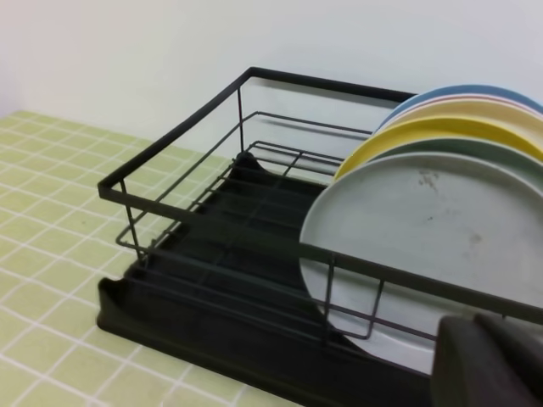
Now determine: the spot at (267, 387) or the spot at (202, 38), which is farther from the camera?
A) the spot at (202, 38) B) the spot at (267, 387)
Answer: A
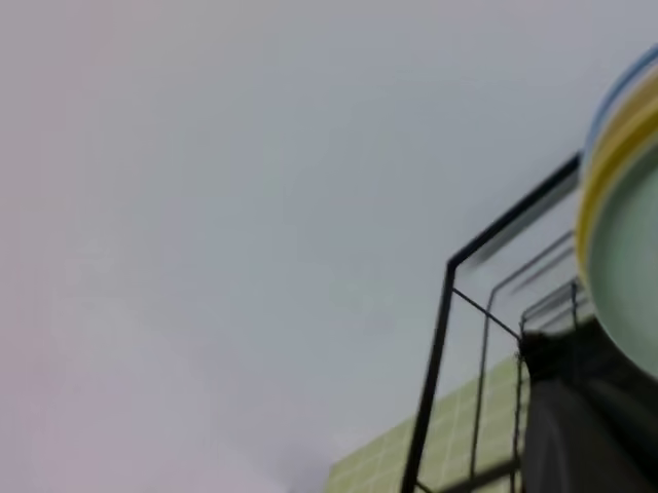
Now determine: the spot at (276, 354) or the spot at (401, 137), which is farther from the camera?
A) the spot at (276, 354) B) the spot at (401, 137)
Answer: A
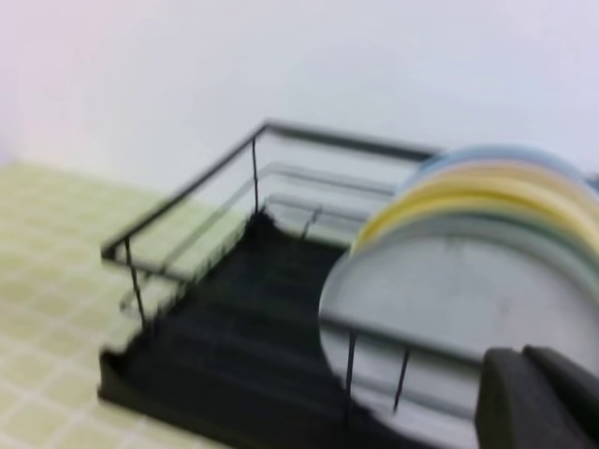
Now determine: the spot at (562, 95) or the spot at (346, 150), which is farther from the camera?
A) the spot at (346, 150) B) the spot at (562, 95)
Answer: A
